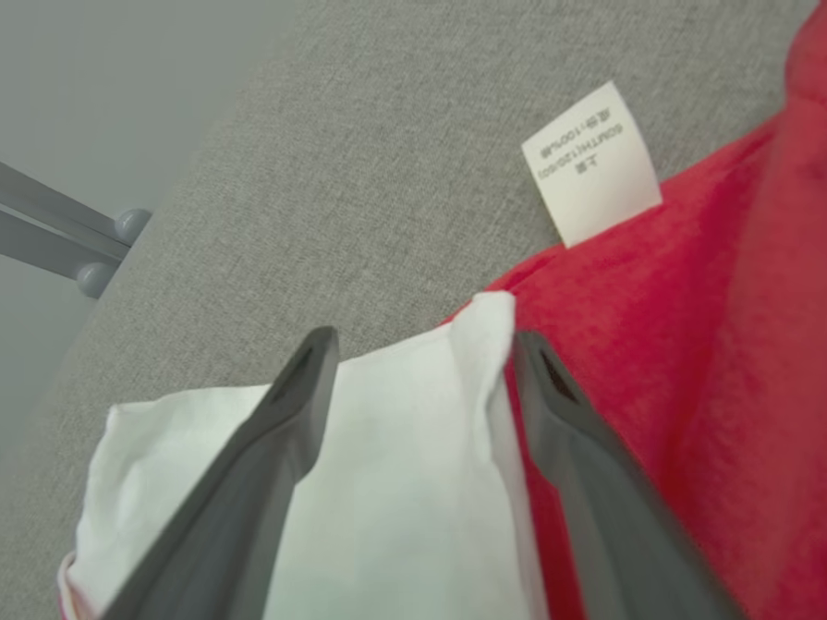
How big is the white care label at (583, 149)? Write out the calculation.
Real size: about 3.1 cm
Endpoints: (564, 111), (619, 222)
Size in pixels = sqrt((619 - 564)^2 + (222 - 111)^2) = 124 px
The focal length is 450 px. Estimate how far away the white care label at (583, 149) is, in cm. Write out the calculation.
Distance from the camera = focal length * real size / size in pixels = 450 * 3.1 / 124 = 11.2 cm
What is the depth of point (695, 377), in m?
0.096
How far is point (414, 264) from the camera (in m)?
0.140
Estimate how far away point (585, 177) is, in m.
0.111
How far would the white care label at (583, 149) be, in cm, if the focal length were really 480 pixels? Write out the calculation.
Distance from the camera = focal length * real size / size in pixels = 480 * 3.1 / 124 = 12.0 cm
